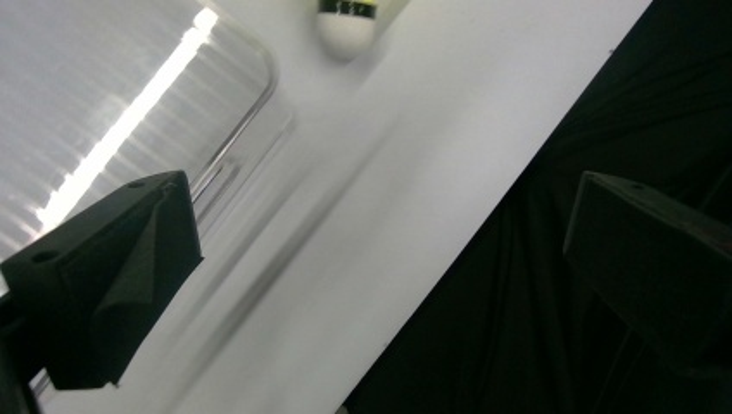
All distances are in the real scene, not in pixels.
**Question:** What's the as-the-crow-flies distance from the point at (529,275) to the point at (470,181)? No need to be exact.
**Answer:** 0.11 m

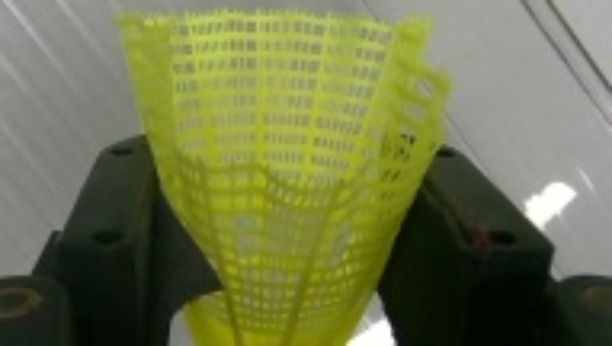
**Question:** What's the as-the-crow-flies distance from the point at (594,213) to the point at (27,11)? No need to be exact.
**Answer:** 0.16 m

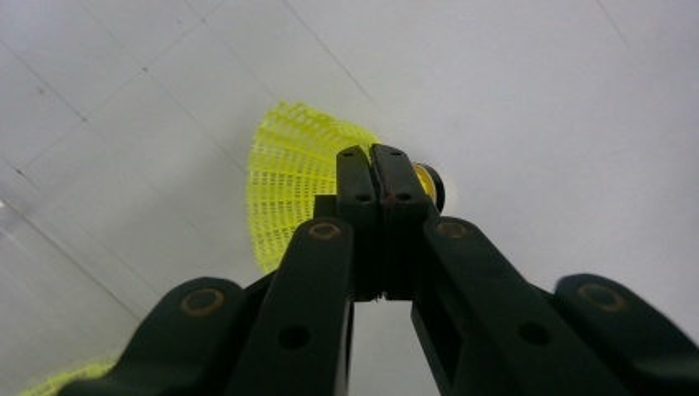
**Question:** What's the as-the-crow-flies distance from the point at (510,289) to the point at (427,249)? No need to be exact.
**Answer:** 0.02 m

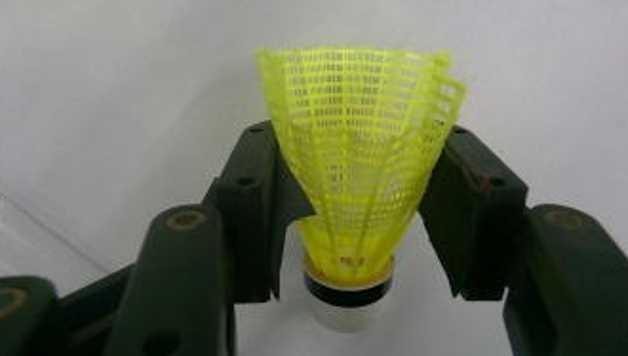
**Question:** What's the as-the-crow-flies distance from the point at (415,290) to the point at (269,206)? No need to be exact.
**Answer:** 0.08 m

